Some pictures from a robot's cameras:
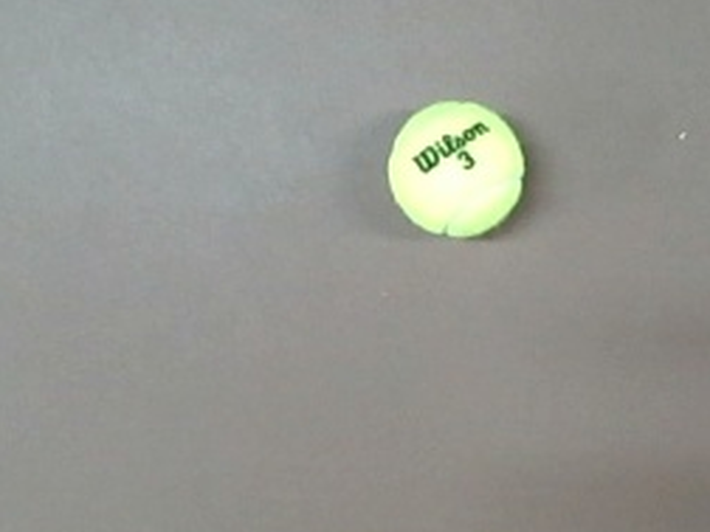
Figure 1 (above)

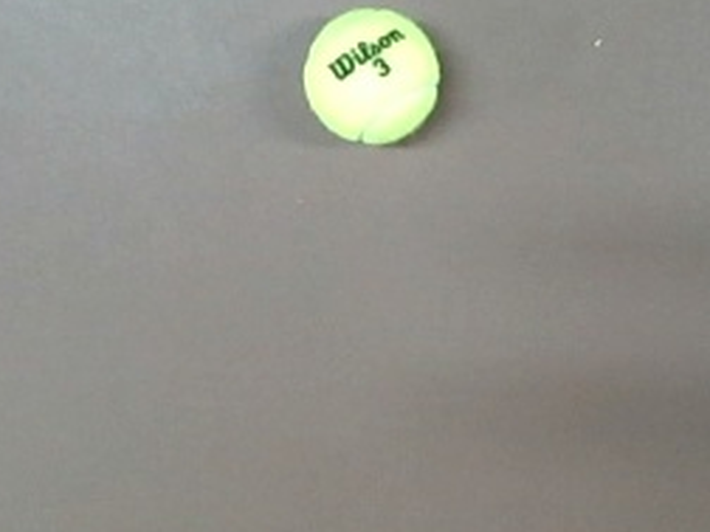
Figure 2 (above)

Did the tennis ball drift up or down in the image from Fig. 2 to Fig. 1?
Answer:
down
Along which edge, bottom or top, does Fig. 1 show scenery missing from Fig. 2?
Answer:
top
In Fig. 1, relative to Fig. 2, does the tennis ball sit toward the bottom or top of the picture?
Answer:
bottom
